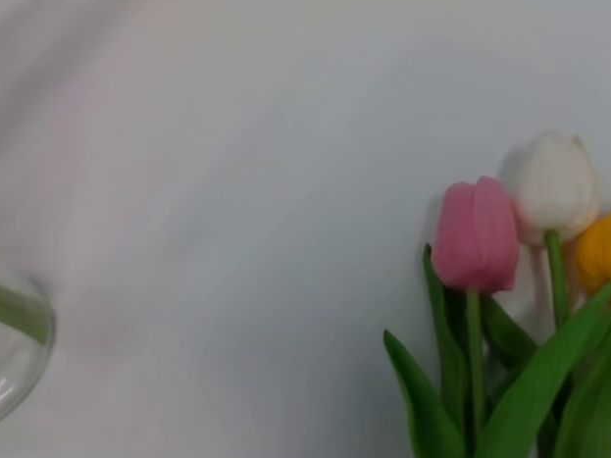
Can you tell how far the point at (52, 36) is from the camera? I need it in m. 0.408 metres.
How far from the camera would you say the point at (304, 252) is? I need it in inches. 13.0 inches.
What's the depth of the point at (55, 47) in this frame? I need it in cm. 40.3 centimetres.
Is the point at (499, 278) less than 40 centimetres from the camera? Yes.
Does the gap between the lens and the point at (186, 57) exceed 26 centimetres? Yes.
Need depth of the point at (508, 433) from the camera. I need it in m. 0.216 metres.
